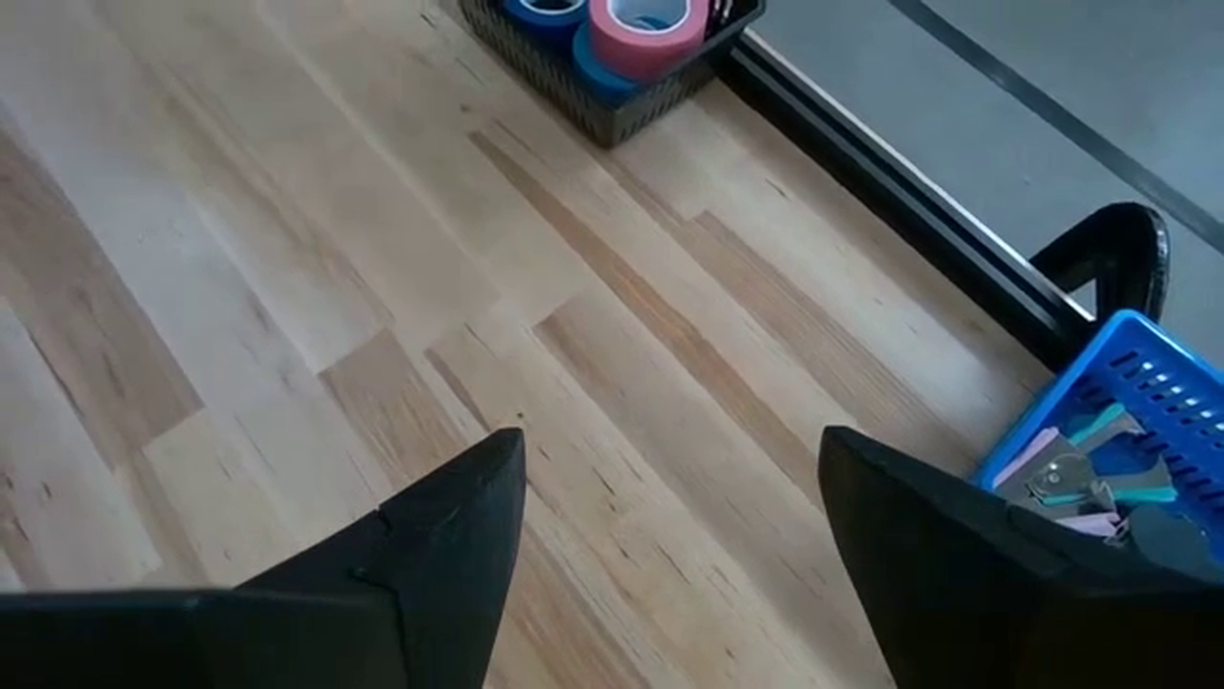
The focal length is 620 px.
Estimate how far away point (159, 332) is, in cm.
28.6
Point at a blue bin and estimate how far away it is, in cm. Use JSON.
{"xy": [1136, 370], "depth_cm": 26.4}
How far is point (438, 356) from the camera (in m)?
0.291
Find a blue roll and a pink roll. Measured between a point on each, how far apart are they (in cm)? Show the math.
Blue roll: at (609, 85), depth ≈ 32.4 cm
Pink roll: at (647, 31), depth ≈ 30.7 cm
Gap across the image ≈ 2.8 cm
Depth gap = 32.4 − 30.7 = 1.7 cm
Straight-line distance = √(gap across the image² + depth gap²) = √(2.8² + 1.7²) = 3.3 cm
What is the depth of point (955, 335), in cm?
31.1
